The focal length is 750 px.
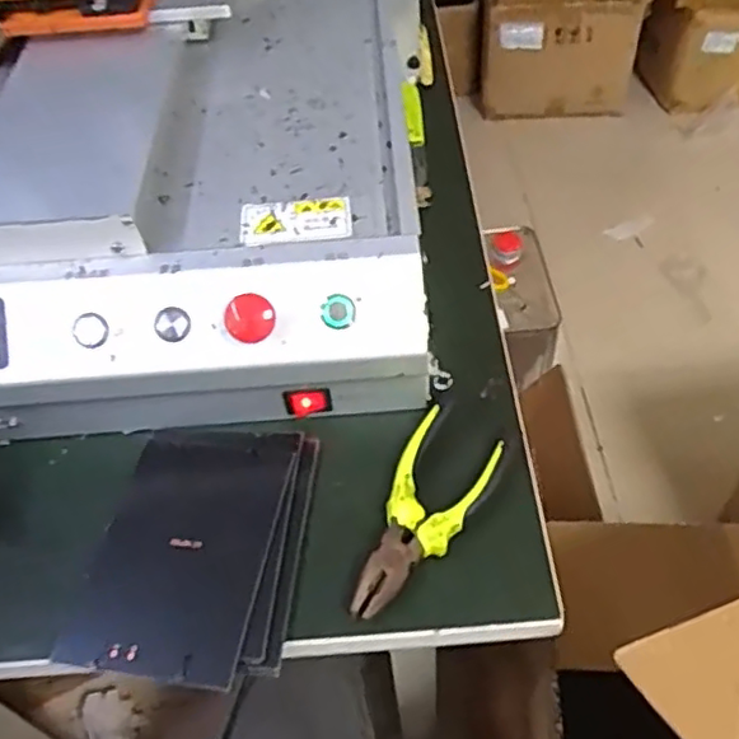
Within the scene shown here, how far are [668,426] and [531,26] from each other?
107.0cm

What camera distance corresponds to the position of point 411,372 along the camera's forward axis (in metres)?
0.474

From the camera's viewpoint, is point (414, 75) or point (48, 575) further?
point (414, 75)

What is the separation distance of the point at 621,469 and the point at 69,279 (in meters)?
1.207

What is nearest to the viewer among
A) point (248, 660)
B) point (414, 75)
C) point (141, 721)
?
point (248, 660)

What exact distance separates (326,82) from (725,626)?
1.530 feet

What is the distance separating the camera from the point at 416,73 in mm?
792

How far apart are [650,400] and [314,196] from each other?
118.6cm

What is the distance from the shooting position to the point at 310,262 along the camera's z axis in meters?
0.459

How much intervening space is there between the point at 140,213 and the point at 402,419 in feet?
0.730

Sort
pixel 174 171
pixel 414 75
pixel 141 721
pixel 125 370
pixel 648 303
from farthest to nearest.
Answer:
pixel 648 303, pixel 141 721, pixel 414 75, pixel 174 171, pixel 125 370

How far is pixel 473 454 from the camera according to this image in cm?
49.1

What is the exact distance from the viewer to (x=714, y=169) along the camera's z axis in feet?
6.167

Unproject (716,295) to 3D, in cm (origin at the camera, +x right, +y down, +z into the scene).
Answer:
(73.8, -15.7, 157.0)

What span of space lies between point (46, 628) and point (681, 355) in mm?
1376

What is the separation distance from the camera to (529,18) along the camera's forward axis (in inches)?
72.46

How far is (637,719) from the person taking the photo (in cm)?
77.8

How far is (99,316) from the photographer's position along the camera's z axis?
45.8 centimetres

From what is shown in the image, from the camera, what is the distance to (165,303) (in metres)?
0.456

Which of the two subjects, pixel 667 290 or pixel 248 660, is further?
pixel 667 290

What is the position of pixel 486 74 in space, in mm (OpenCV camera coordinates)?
(318, -801, 2006)

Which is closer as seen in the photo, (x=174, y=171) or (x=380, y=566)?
(x=380, y=566)

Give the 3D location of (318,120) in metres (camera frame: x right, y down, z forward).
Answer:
(-0.037, -0.184, 0.552)
